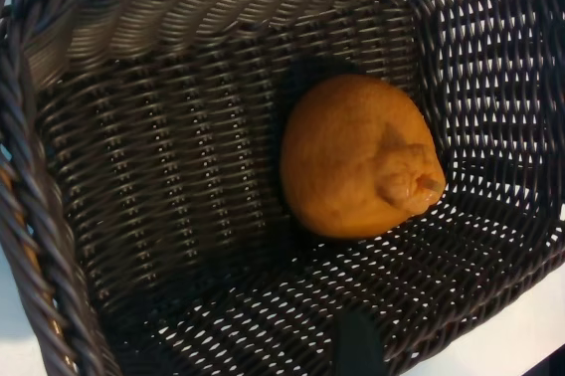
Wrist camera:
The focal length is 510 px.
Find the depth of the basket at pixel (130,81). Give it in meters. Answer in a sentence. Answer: Seen from the camera, the basket at pixel (130,81) lies at a depth of 0.163 m.
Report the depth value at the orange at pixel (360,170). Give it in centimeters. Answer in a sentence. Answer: The orange at pixel (360,170) has a depth from the camera of 16.7 cm.
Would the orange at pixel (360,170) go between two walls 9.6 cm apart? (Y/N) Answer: Y
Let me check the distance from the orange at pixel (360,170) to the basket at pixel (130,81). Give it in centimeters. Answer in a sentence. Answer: The Euclidean distance from the orange at pixel (360,170) to the basket at pixel (130,81) measures 7.9 cm.
